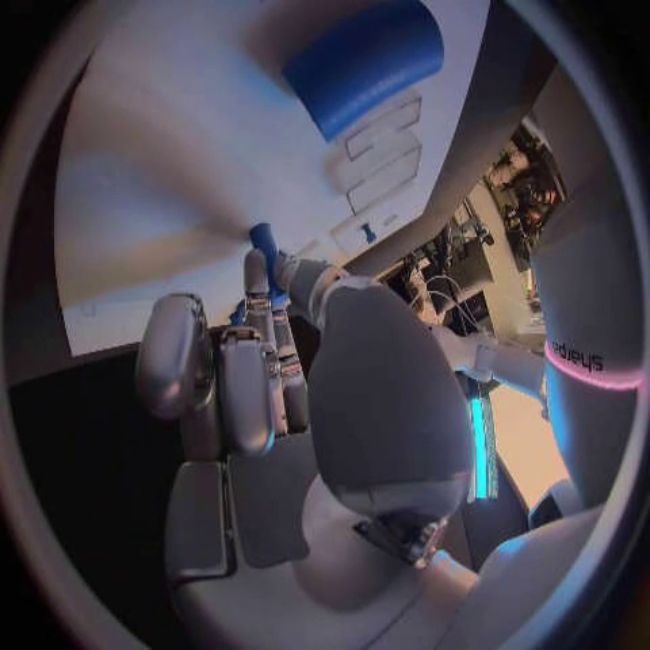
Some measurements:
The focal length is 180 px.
the peg at (263, 249) distance to camera (centimetres): 12
the surface at (478, 240) range from camera (centimetres): 121
viewer distance to the surface at (228, 297) (centimetres): 20
the surface at (337, 221) vs the surface at (176, 280) depth delta (centimetres): 6
